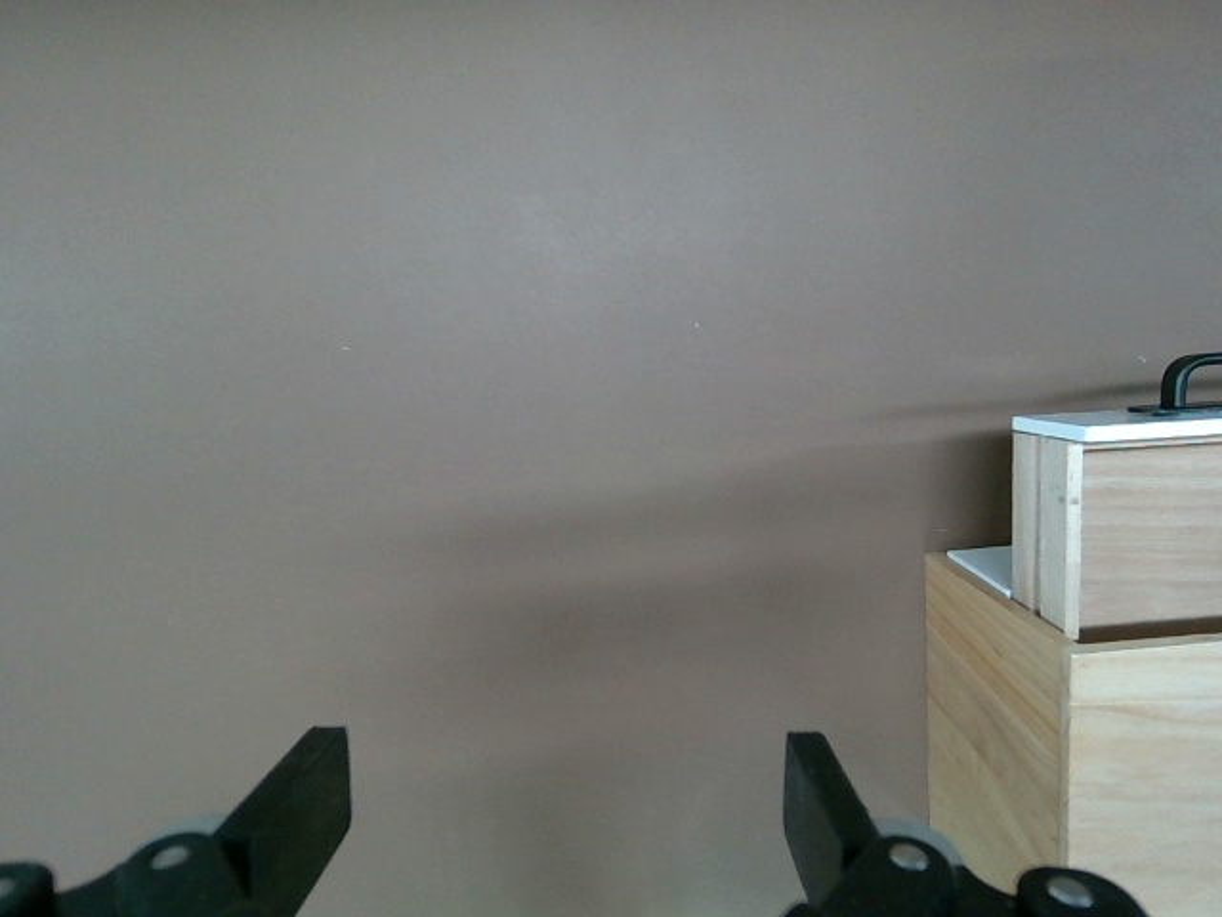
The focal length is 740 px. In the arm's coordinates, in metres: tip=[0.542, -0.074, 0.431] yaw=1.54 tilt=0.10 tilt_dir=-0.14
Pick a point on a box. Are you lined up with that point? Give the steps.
Box: at (1117, 491)
Going straight down, the gripper lands at: (610, 440)
Offset right in the picture ≈ 0.297 m
Offset up in the picture ≈ -0.008 m
Picture right, in the arm's axes = (cos(yaw), sin(yaw)) = (cos(1.54), sin(1.54)) = (0.031, 1.000)
Picture up, in the arm's axes = (-sin(yaw), cos(yaw)) = (-1.000, 0.031)
Move = offset right * picture right + offset up * picture up = 0.297 * (0.031, 1.000) + (-0.008) * (-1.000, 0.031) = (0.017, 0.297) m
New position = tip + move = (0.542, -0.074) + (0.017, 0.297) = (0.559, 0.223) m
Distance to move = sqrt(0.017^2 + 0.297^2) = 0.297 m
Lined up (within 0.02 m)? 0.297 >= 0.02, so no
